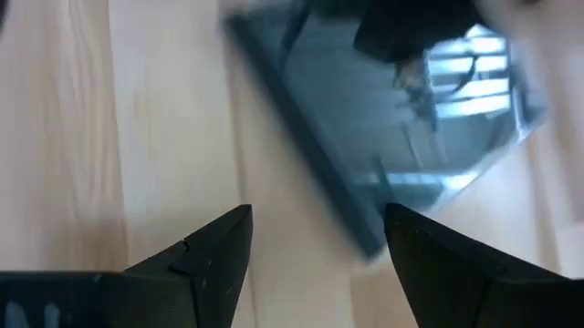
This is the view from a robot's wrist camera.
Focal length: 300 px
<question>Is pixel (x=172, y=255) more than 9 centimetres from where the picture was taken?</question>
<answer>No.</answer>
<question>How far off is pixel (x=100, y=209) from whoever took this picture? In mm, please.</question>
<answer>Around 109 millimetres.</answer>
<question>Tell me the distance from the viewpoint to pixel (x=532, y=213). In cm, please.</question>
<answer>Around 17 centimetres.</answer>
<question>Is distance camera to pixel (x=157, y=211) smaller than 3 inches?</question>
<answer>No.</answer>
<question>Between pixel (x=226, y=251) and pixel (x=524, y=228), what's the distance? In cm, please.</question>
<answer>Around 18 centimetres.</answer>
